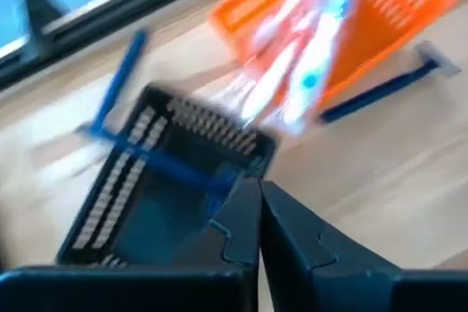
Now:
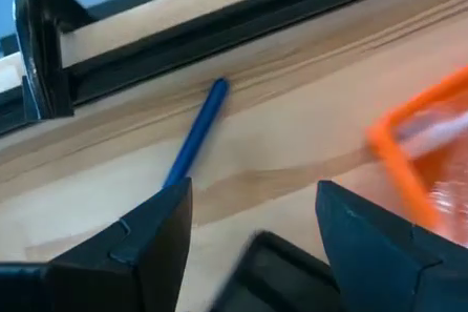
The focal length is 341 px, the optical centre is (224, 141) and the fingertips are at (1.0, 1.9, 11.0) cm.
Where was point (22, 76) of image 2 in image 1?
[22, 41]
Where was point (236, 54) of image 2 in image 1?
[155, 14]
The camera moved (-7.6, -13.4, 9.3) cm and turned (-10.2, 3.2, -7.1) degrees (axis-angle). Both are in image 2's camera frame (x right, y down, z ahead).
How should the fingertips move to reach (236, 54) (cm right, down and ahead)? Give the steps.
In image 1: (155, 14)
Lens distortion: small
With the camera's turn undone = (155, 14) rotated by (10.2, -3.2, 7.1) degrees = (150, -73)
Parallax in y = -73 - 54 = -127 px
Pixels from centre = -73 - 141 = -214 px
Depth = (focal length × move down - pixels from centre × move ahead) / parallax = (341 × (-13.4) - (-214) × 9.3) / (-127) = (-4569.4 - (-1990.2)) / (-127) = -2579.2 / (-127) = 20.3 cm
Right of the camera = (x - centre x) × depth / focal length = (236 - 224) × 20.3 / 341 = 0.7 cm
Down from the camera = (y - centre y) × depth / focal length = (54 - 141) × 20.3 / 341 = -5.2 cm
From the fingertips = (right, down, depth) - fingertips = (0.7, -5.2, 20.3) - (1.0, 1.9, 11.0) = (-0.3, -7.1, 9.3) cm
Between the fingers? no
